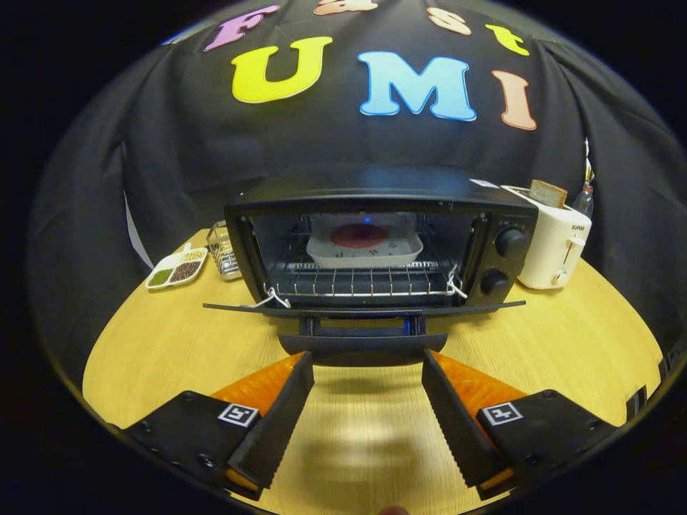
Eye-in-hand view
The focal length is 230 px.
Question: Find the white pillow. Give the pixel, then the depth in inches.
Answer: no white pillow in this image

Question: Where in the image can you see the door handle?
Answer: column 363, row 345

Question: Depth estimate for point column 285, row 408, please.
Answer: 3.3 in

